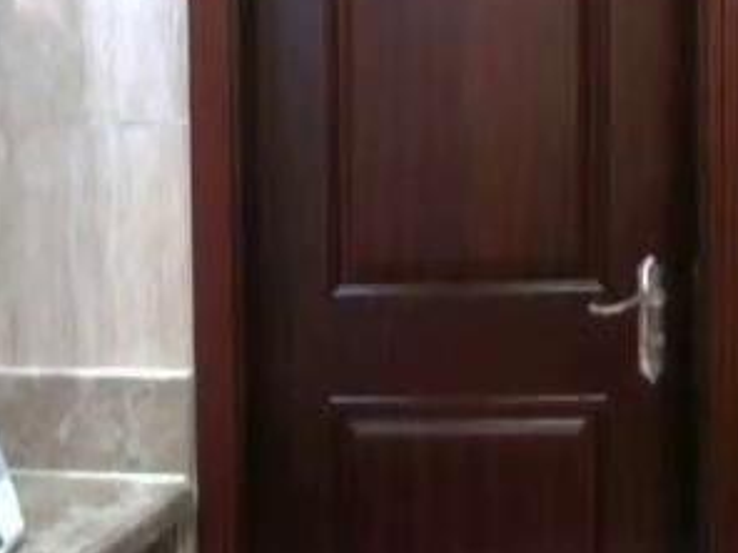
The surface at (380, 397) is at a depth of 4.3 ft.
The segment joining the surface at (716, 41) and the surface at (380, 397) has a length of 2.1 ft.
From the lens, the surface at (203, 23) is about 4.0 ft away.
